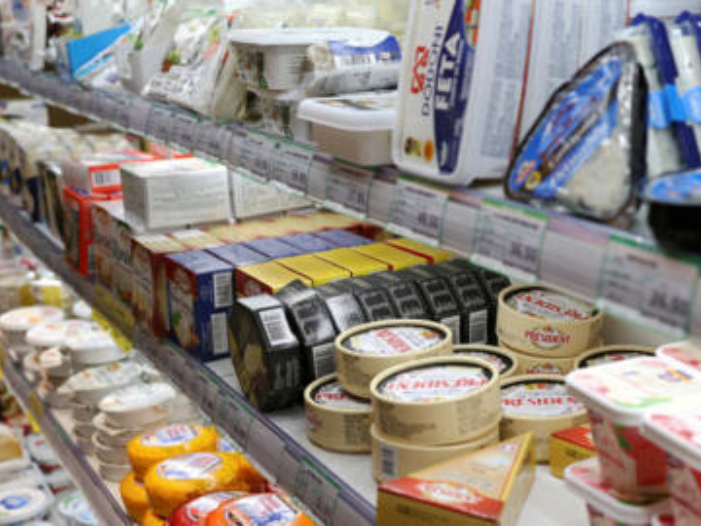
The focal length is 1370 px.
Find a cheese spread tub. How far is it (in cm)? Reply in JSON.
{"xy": [627, 415], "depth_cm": 92.5}
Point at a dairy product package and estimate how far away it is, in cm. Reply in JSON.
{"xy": [587, 141], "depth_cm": 90.5}
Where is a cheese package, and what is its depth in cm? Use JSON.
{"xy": [437, 400], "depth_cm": 113.7}
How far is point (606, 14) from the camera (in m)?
1.04
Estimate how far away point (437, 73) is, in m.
1.02
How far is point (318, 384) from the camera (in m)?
1.31
